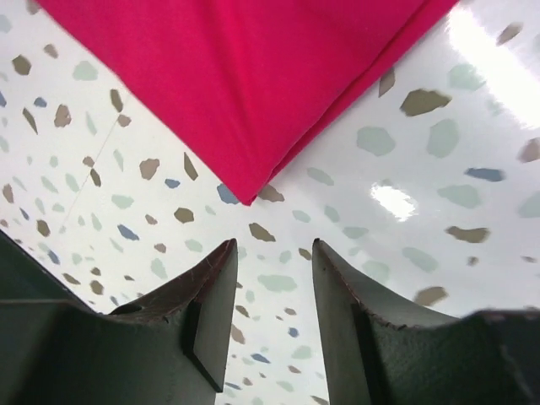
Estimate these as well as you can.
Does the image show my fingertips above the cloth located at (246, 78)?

No

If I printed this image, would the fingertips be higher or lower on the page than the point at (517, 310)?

Higher

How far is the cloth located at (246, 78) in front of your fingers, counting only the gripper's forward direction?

Roughly 7.2 cm

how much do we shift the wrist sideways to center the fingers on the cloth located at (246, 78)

Left by 1.3 cm

